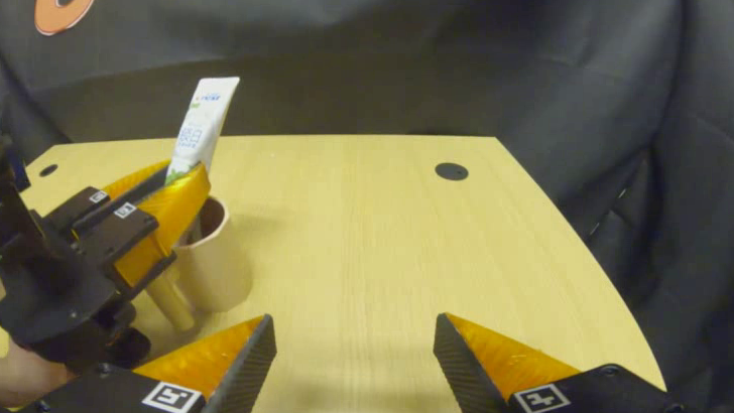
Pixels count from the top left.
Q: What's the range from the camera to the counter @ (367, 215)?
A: Looking through the camera, the counter @ (367, 215) is about 41.1 cm away.
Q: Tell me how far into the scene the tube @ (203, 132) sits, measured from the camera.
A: The distance between the lens and the tube @ (203, 132) is 19.8 cm.
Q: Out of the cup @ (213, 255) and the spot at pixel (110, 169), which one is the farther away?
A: Of the cup @ (213, 255) and the spot at pixel (110, 169), the one with the larger depth is the spot at pixel (110, 169).
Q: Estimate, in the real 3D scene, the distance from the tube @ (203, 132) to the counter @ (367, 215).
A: The 3D distance between the tube @ (203, 132) and the counter @ (367, 215) comes to 25.2 cm.
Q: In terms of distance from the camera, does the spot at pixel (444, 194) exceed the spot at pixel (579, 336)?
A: Yes.
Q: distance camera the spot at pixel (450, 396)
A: The distance from the camera to the spot at pixel (450, 396) is 21.7 cm.
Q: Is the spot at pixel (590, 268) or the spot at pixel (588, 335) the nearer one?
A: Comparing how far the spot at pixel (590, 268) and the spot at pixel (588, 335) are from the camera, the nearer is the spot at pixel (588, 335).
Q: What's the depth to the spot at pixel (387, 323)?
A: Seen from the camera, the spot at pixel (387, 323) lies at a depth of 28.1 cm.
